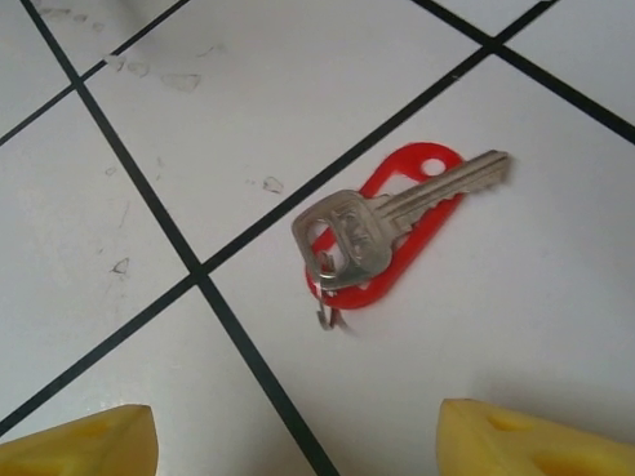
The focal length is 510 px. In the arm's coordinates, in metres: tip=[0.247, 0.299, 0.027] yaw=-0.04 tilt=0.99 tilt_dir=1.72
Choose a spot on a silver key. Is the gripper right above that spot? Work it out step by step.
Silver key: at (387, 230)
Where the gripper would land: (318, 441)
Error right in the image: about 0.020 m
Error up in the image: about 0.045 m
Image right, in the arm's axes = (cos(yaw), sin(yaw)) = (cos(-0.04), sin(-0.04)) = (0.999, -0.040)
Image up, in the arm's axes = (-sin(yaw), cos(yaw)) = (0.040, 0.999)
Move = error right * image right + error up * image up = 0.020 * (0.999, -0.040) + 0.045 * (0.040, 0.999) = (0.022, 0.044) m
New position = tip + move = (0.247, 0.299) + (0.022, 0.044) = (0.269, 0.343) m
Distance to move = sqrt(0.022^2 + 0.044^2) = 0.049 m
Lined up (within 0.02 m)? 0.049 >= 0.02, so no
